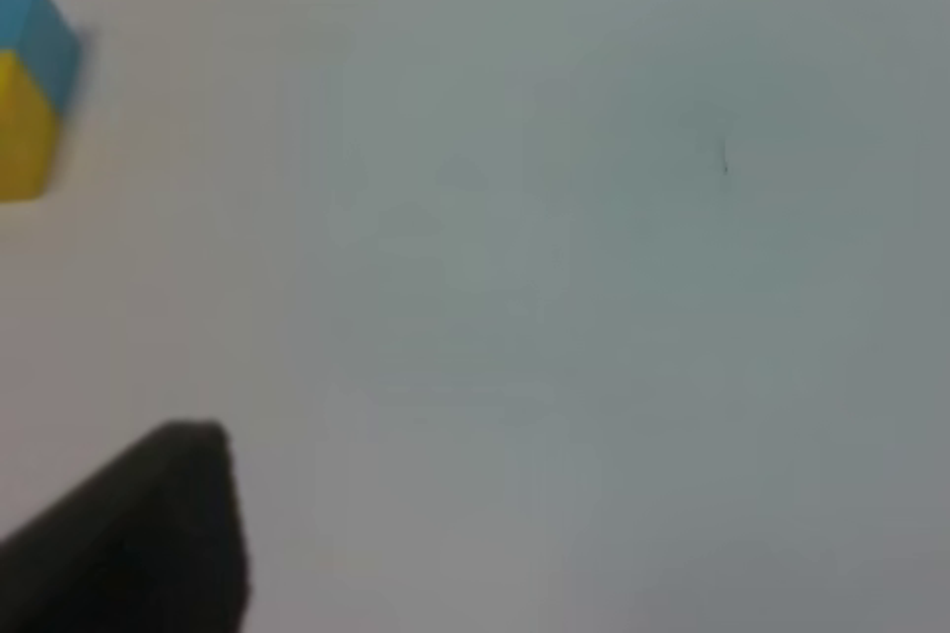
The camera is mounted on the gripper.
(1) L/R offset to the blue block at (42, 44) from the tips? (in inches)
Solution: left by 8.4 in
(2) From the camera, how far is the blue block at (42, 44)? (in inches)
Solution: 17.9 in
